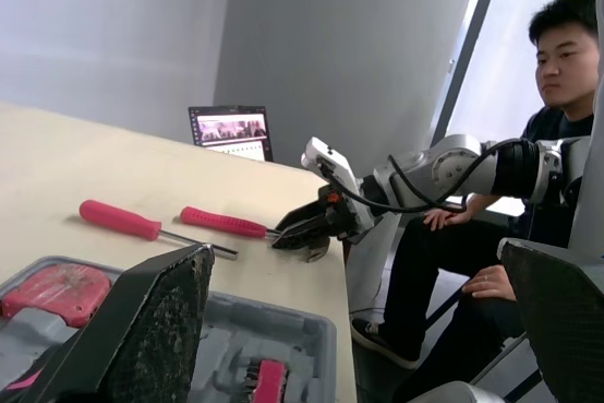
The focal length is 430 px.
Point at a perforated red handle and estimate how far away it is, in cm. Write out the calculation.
Position in the image: (192, 216)
Edge pixels: (181, 213), (265, 234)
Size in the image = √((265 - 181)² + (234 - 213)²) = 87 px
Physical size ≈ 10.2 cm
Distance = focal length × physical size / size in the image = 430 × 10.2 / 87 = 50.4 cm
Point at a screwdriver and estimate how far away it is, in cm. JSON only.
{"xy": [107, 216], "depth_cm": 44.0}
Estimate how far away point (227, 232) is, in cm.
50.3
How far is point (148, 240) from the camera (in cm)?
44.5
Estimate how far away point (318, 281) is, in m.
0.443
